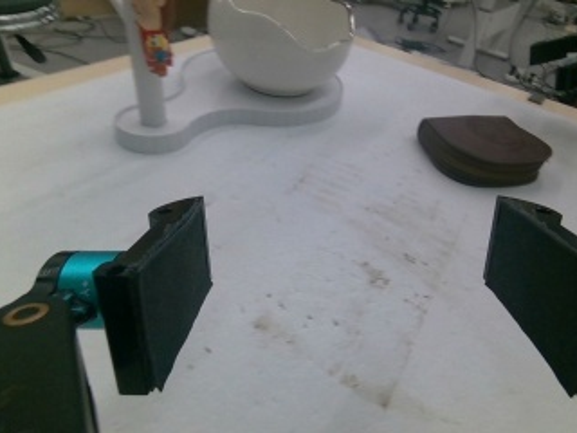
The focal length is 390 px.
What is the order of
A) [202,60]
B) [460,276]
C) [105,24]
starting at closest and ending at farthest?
1. [460,276]
2. [202,60]
3. [105,24]

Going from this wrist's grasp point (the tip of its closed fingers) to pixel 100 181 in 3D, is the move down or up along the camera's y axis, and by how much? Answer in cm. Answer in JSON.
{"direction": "up", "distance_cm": 3.1}

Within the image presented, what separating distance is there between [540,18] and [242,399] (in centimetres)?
528.4

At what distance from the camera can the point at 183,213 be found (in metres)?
0.09

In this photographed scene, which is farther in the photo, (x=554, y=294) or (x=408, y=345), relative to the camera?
(x=408, y=345)

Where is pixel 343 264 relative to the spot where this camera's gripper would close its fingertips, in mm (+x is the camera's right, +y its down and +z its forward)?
(17, 22, 127)

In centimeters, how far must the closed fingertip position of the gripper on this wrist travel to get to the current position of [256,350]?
10.1

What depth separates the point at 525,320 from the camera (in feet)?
0.29

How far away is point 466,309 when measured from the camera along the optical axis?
0.22 metres

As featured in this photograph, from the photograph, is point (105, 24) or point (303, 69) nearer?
point (303, 69)

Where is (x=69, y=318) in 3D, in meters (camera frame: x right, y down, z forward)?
(-0.035, 0.016, 0.065)

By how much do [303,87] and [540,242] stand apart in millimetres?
311

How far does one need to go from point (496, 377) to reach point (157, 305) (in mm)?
185

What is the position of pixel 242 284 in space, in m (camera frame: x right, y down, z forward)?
(-0.025, 0.037, 0.219)

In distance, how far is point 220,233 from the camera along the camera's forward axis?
248mm

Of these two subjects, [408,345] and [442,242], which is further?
[442,242]

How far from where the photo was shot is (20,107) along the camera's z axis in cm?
33.5

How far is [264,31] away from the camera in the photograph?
318 millimetres

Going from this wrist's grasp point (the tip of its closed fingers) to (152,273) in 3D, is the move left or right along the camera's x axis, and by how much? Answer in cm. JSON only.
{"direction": "left", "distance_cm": 4.2}

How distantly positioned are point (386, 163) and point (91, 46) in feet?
7.41

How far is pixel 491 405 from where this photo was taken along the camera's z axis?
17.9cm

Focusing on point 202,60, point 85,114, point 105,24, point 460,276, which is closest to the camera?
point 460,276

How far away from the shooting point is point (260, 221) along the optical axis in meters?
0.26

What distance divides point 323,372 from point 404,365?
0.137 ft

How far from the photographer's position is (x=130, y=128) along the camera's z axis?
11.98 inches

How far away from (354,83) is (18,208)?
366mm

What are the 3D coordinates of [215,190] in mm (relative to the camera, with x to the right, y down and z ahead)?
(-51, -18, 281)
